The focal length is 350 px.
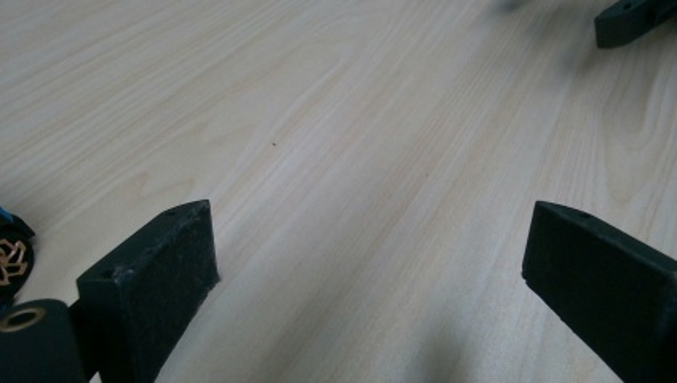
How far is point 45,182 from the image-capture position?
0.159 meters

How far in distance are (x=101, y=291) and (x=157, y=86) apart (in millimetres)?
170

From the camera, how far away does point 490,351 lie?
11.8 cm

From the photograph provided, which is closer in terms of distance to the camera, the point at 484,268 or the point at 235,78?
the point at 484,268

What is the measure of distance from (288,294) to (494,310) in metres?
0.076

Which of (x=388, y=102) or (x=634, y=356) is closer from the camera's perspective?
(x=634, y=356)

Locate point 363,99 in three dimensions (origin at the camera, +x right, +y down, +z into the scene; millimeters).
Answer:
(13, -51, 190)

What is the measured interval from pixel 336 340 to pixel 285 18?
210 millimetres

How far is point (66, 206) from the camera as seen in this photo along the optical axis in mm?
151

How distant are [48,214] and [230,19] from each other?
6.42 inches

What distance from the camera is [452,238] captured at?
14.3 centimetres

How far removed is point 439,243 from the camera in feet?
0.464

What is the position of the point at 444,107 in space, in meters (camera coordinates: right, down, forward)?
(0.057, -0.045, 0.187)

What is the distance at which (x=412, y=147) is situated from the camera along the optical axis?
171mm

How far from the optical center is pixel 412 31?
0.748ft

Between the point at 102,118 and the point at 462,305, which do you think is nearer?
the point at 462,305

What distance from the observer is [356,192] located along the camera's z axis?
0.511ft

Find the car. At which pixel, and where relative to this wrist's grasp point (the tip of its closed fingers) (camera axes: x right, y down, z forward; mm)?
(11, 254), offset (-132, 16, 16)
